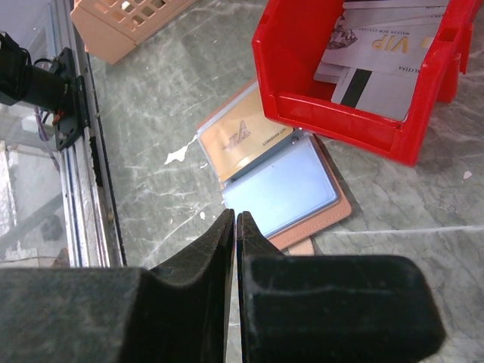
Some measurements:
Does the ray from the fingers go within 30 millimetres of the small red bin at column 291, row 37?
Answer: no
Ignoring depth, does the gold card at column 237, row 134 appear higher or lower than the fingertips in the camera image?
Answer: The gold card at column 237, row 134 is higher in the camera image.
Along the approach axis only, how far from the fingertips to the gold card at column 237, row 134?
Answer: About 12.6 centimetres, forward only.
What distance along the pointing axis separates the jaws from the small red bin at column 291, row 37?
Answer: 13.9 centimetres along the approach axis.
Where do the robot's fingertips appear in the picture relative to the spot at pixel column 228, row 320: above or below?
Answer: The robot's fingertips appear above the spot at pixel column 228, row 320 in the picture.
